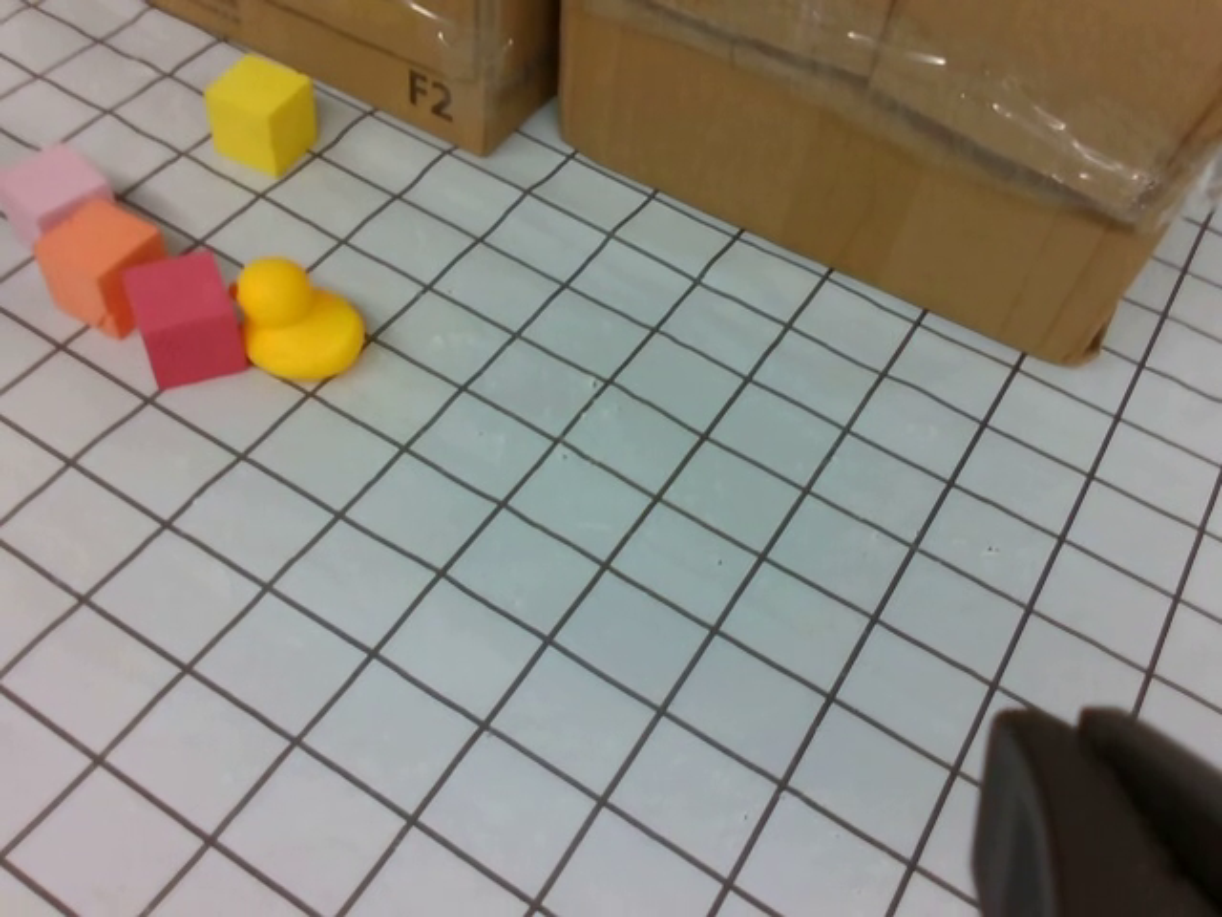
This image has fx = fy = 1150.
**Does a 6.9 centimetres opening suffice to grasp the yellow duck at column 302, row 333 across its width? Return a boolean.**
true

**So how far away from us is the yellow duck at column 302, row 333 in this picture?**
46.1 centimetres

